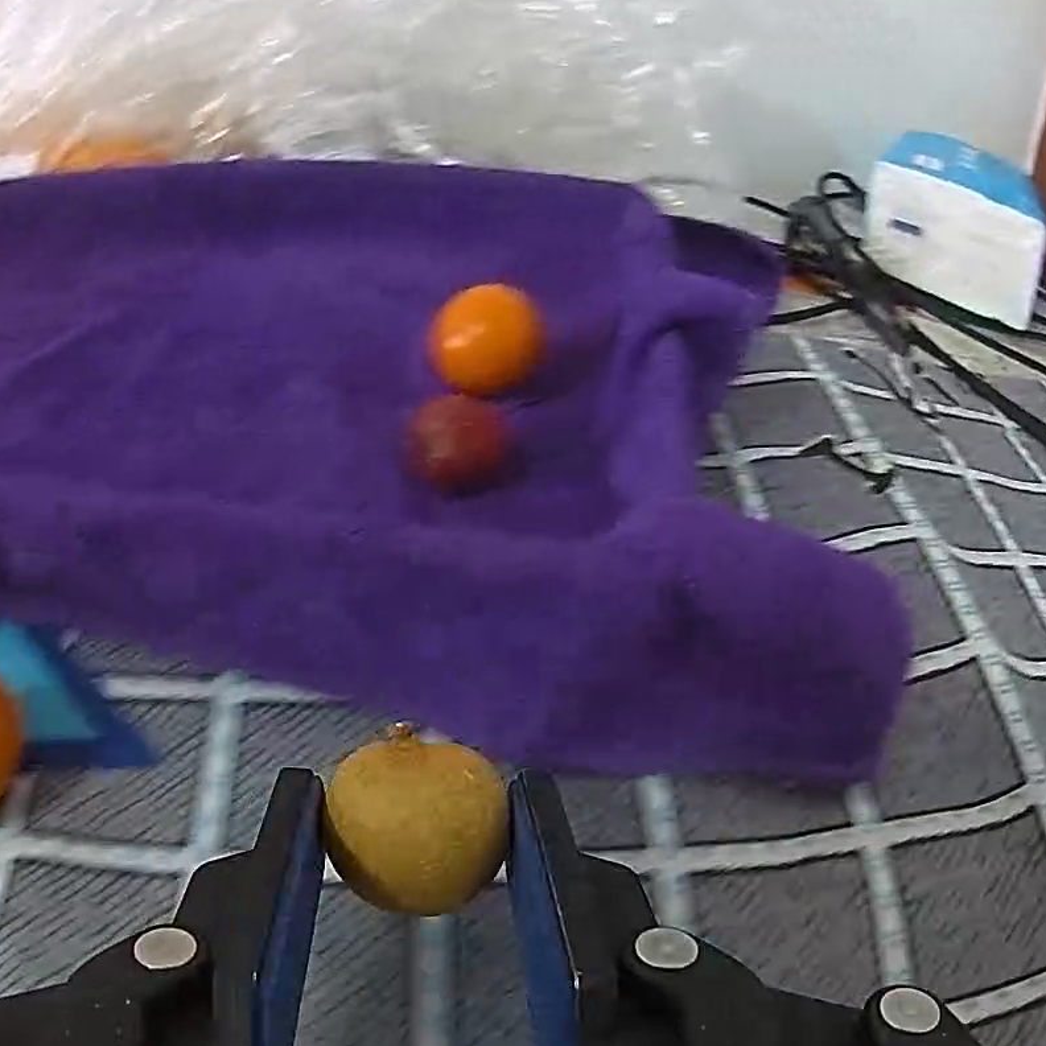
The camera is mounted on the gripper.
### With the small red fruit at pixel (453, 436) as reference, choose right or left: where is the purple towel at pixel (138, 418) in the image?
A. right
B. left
B

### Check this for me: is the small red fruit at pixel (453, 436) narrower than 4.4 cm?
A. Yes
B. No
A

